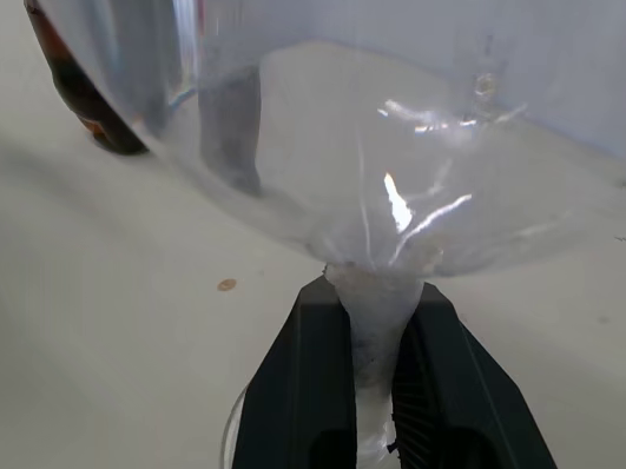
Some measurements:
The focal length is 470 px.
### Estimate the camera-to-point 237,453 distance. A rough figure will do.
2 inches

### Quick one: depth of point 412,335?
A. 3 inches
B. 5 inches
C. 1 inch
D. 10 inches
A.

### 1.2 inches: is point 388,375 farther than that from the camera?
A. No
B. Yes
B.

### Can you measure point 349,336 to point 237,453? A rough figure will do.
1 inch

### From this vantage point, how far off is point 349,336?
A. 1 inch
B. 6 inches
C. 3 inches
C.

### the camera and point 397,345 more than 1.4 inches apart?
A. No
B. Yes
B.

